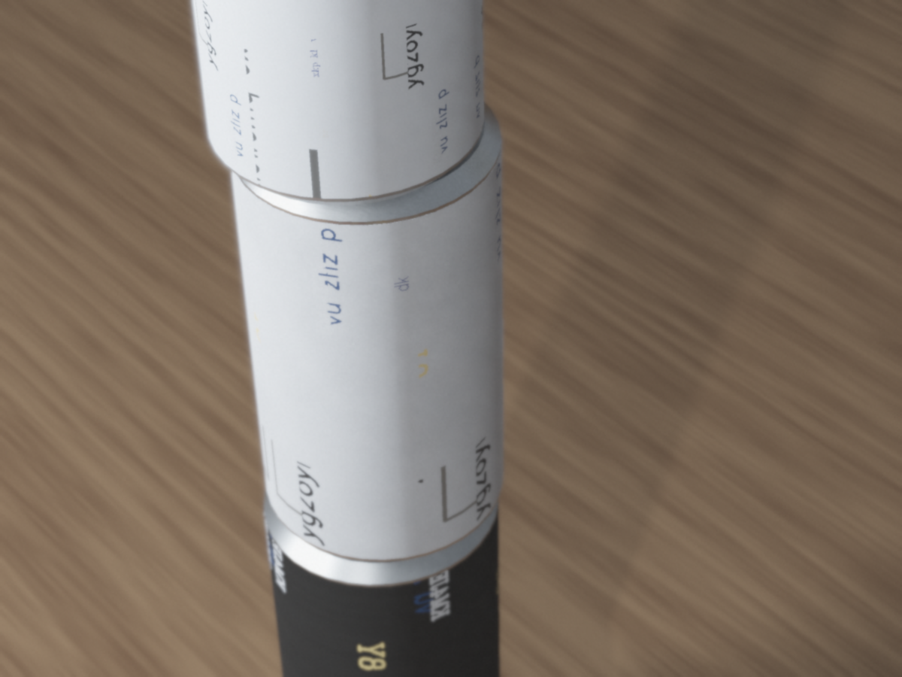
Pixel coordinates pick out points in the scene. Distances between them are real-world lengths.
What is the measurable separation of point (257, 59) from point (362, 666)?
0.657 ft

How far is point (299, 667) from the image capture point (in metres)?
0.597

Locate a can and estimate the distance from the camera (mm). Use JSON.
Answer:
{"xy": [380, 359], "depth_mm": 506}

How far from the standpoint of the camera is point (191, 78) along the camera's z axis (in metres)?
1.085

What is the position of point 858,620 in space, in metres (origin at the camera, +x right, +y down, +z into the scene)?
(0.156, 0.108, 0.792)

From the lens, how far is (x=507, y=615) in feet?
2.617

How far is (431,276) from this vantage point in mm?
494

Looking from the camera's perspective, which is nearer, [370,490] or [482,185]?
[482,185]

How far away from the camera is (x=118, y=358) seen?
91.7cm

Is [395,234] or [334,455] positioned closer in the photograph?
[395,234]

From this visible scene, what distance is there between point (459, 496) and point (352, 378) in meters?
0.055

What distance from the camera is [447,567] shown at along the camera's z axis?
562 mm

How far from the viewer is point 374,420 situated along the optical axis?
51.9 cm

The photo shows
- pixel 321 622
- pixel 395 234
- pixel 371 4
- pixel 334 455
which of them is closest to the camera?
pixel 371 4

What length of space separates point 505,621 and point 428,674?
0.212 m

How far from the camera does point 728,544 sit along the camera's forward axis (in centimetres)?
82.4

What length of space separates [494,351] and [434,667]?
0.105 meters

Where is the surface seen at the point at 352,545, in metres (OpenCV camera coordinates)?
(-0.026, 0.055, 0.550)
